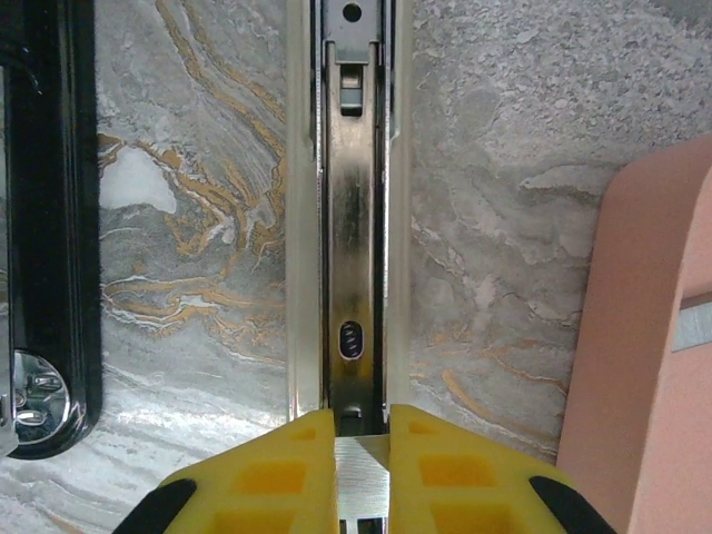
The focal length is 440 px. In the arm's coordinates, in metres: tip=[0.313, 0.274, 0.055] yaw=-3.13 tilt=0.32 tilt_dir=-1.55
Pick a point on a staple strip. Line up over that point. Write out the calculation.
Staple strip: pixel (362, 477)
Spot straight below the gripper: (362, 432)
Gap right in the picture ≈ 0.000 m
Gap up in the picture ≈ -0.009 m
Picture right, in the arm's axes = (cos(yaw), sin(yaw)) = (cos(-3.13), sin(-3.13)) = (-1.000, -0.012)
Picture up, in the arm's axes = (-sin(yaw), cos(yaw)) = (0.012, -1.000)
Move = gap right × picture right + gap up × picture up = 0.000 × (-1.000, -0.012) + (-0.009) × (0.012, -1.000) = (0.000, 0.009) m
Goal = tip + move = (0.313, 0.274) + (0.000, 0.009) = (0.313, 0.283) m
Distance to move = √(0.000² + 0.009²) = 0.009 m
Lined up already (within 0.02 m)? 0.009 < 0.02, so yes
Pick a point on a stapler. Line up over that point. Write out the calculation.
Stapler: pixel (356, 224)
Spot straight below the gripper: (362, 432)
Gap right in the picture ≈ 0.000 m
Gap up in the picture ≈ 0.044 m
Picture right, in the arm's axes = (cos(yaw), sin(yaw)) = (cos(-3.13), sin(-3.13)) = (-1.000, -0.012)
Picture up, in the arm's axes = (-sin(yaw), cos(yaw)) = (0.012, -1.000)
Move = gap right × picture right + gap up × picture up = 0.000 × (-1.000, -0.012) + 0.044 × (0.012, -1.000) = (0.001, -0.044) m
Goal = tip + move = (0.313, 0.274) + (0.001, -0.044) = (0.314, 0.230) m
Distance to move = √(0.001² + (-0.044)²) = 0.044 m
Lined up already (within 0.02 m)? 0.044 ≥ 0.02, so no
